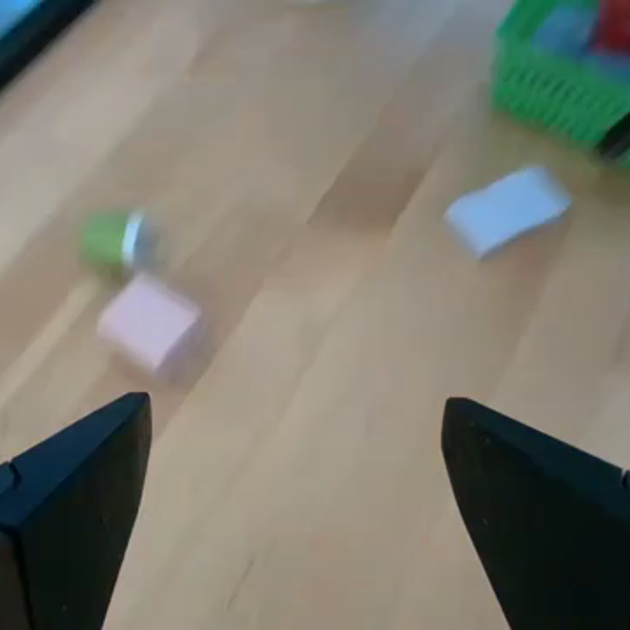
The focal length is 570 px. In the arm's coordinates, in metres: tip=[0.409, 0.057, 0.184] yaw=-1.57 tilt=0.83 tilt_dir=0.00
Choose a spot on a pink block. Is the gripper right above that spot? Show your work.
Pink block: at (149, 317)
Going straight down, the gripper lands at: (264, 536)
Offset right in the picture ≈ -0.060 m
Offset up in the picture ≈ 0.106 m
Picture right, in the arm's axes = (cos(yaw), sin(yaw)) = (cos(-1.57), sin(-1.57)) = (0.001, -1.000)
Picture up, in the arm's axes = (-sin(yaw), cos(yaw)) = (1.000, 0.001)
Move = offset right × picture right + offset up × picture up = -0.060 × (0.001, -1.000) + 0.106 × (1.000, 0.001) = (0.106, 0.060) m
New position = tip + move = (0.409, 0.057) + (0.106, 0.060) = (0.515, 0.117) m
Distance to move = √(0.106² + 0.060²) = 0.122 m
Lined up (within 0.02 m)? 0.122 ≥ 0.02, so no
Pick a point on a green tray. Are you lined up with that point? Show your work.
Green tray: at (573, 102)
Going straight down, the gripper lands at: (264, 536)
Offset right in the picture ≈ 0.189 m
Offset up in the picture ≈ 0.242 m
Picture right, in the arm's axes = (cos(yaw), sin(yaw)) = (cos(-1.57), sin(-1.57)) = (0.001, -1.000)
Picture up, in the arm's axes = (-sin(yaw), cos(yaw)) = (1.000, 0.001)
Move = offset right × picture right + offset up × picture up = 0.189 × (0.001, -1.000) + 0.242 × (1.000, 0.001) = (0.242, -0.189) m
New position = tip + move = (0.409, 0.057) + (0.242, -0.189) = (0.651, -0.132) m
Distance to move = √(0.242² + (-0.189)²) = 0.307 m
Lined up (within 0.02 m)? 0.307 ≥ 0.02, so no
